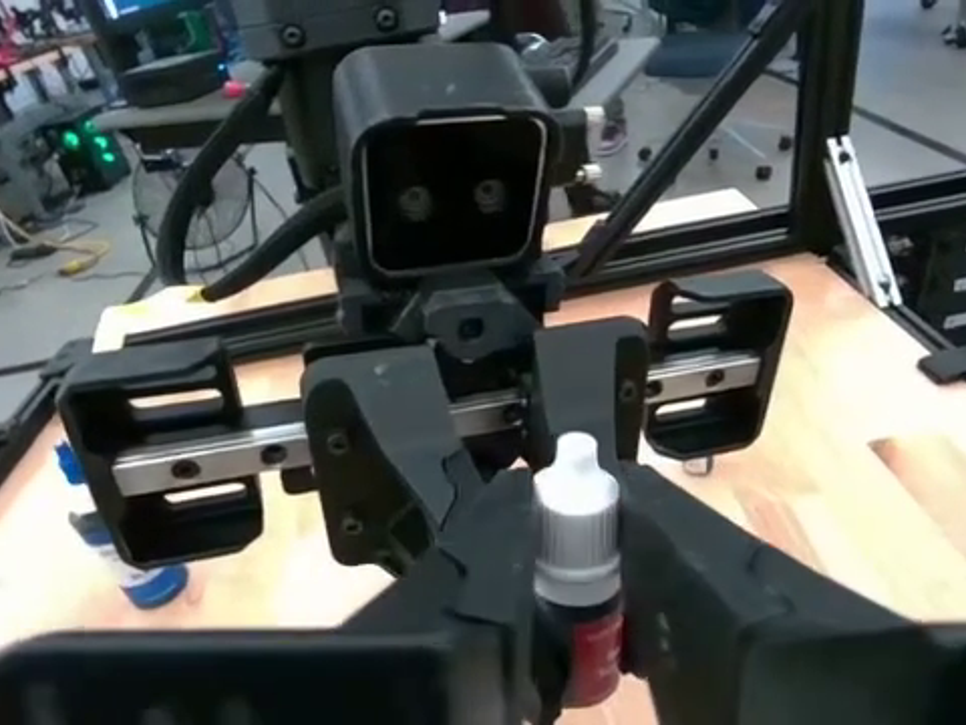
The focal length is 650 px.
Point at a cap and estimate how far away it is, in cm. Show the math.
Pixel: (576, 490)
Opposite edges: (577, 433), (577, 603)
Apparent span = 603 - 433 = 170 px
Actual span ~ 2.6 cm
Distance = focal length * actual span / apparent span = 650 * 2.6 / 170 = 9.9 cm
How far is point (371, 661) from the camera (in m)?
0.035
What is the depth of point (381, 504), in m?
0.154
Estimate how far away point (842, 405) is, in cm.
42.5
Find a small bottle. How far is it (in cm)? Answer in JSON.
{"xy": [151, 587], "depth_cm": 36.7}
